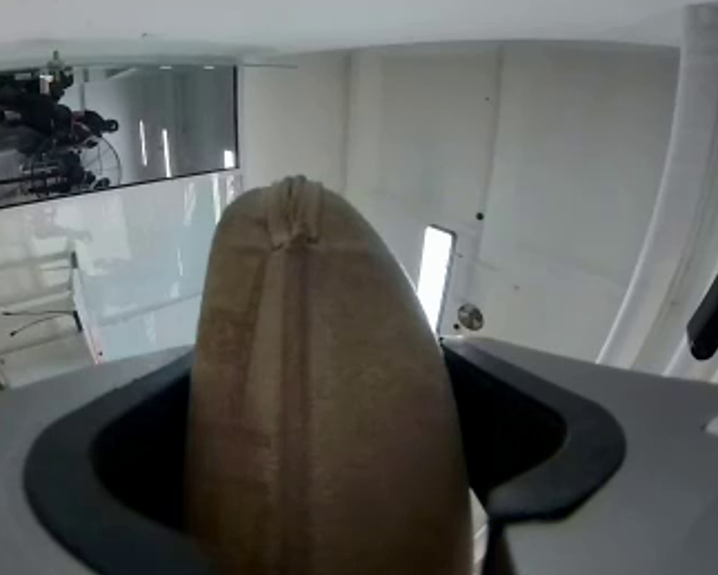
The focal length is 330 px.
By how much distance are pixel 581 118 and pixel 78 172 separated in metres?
3.85

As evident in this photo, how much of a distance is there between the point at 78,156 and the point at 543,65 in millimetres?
3724

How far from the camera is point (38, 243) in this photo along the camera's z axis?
6.358 ft

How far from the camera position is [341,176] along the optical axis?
3.51 meters

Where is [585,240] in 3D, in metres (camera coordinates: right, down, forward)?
(1.543, -0.234, 2.085)

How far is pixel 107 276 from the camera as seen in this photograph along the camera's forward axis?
243.2 cm

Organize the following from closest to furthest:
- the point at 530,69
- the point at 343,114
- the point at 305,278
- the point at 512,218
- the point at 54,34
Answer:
1. the point at 305,278
2. the point at 54,34
3. the point at 530,69
4. the point at 512,218
5. the point at 343,114

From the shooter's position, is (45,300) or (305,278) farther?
(45,300)

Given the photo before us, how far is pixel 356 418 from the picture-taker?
8.0cm

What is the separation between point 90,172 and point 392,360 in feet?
10.58

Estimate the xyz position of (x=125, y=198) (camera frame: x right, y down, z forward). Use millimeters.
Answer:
(-1879, -615, 2275)

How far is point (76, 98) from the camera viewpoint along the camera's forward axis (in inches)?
76.03

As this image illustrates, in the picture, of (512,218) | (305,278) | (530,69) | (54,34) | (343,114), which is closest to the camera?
(305,278)

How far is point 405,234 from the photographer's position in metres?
3.18

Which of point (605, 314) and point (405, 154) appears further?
point (405, 154)

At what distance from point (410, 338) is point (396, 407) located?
0.054ft

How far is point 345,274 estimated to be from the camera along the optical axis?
85 mm

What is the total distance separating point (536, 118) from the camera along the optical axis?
1.97 m

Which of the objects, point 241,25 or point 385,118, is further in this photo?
point 385,118

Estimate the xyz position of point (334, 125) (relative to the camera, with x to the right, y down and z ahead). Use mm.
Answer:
(-240, -1653, 3155)

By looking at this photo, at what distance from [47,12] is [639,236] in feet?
9.97

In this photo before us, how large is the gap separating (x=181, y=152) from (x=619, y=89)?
3411mm

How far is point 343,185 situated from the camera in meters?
3.56
